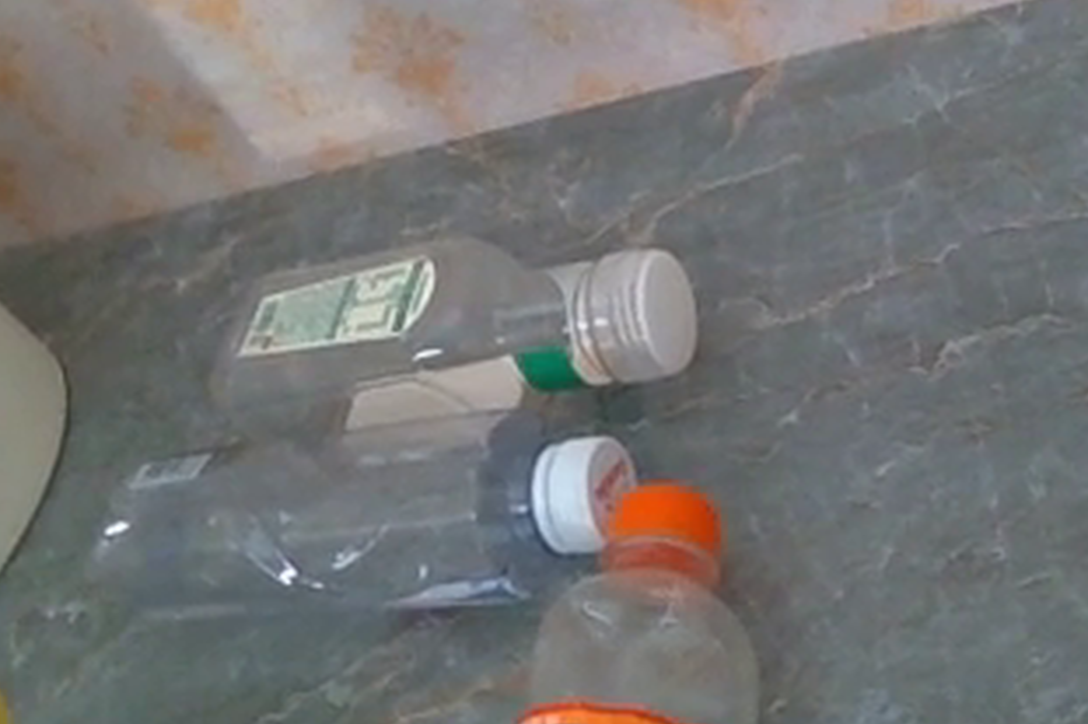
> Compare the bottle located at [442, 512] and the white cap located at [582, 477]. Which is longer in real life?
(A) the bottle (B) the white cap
A
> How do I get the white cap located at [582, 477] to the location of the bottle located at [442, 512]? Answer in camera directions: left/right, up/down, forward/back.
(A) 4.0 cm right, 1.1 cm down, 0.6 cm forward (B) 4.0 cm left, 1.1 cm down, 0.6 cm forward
B
